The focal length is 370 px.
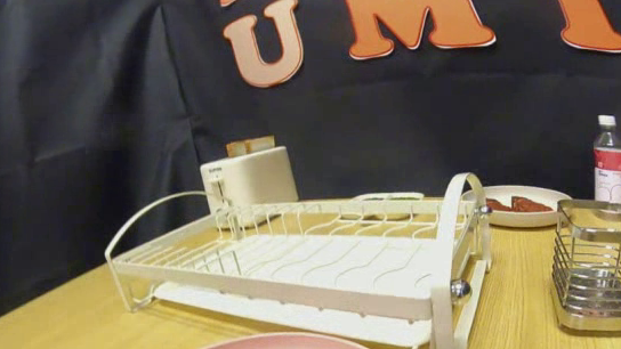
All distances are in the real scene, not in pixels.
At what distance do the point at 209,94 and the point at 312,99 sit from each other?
1.254 feet

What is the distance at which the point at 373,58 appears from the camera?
33.68 inches

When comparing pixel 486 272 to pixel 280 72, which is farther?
pixel 280 72

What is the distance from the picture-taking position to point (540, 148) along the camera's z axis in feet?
2.260

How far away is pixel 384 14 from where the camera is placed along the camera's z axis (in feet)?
2.652

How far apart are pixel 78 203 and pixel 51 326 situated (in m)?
0.626

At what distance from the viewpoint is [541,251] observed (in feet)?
1.310

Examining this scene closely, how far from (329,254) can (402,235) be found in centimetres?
13.2

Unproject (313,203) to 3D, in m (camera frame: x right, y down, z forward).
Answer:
(0.004, 0.045, 0.513)

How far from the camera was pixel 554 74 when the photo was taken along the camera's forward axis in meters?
0.637

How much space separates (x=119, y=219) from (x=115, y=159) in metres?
0.218

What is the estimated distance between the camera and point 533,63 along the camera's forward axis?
65.7cm

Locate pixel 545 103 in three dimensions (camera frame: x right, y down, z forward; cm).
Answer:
(47.5, -21.3, 66.4)

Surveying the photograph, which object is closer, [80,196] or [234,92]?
[80,196]

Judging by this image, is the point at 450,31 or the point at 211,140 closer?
the point at 450,31

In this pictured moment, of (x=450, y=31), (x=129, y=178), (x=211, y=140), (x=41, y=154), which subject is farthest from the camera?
(x=211, y=140)

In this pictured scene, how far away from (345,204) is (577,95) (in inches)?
22.89

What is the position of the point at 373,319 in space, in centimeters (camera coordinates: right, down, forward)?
(5.7, 14.2, 29.7)

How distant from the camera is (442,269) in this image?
0.637 ft

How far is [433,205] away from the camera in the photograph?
42.8 centimetres

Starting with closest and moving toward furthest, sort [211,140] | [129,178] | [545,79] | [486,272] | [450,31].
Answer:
[486,272], [545,79], [450,31], [129,178], [211,140]

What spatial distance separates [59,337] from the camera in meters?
0.383

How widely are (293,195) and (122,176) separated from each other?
57.9cm
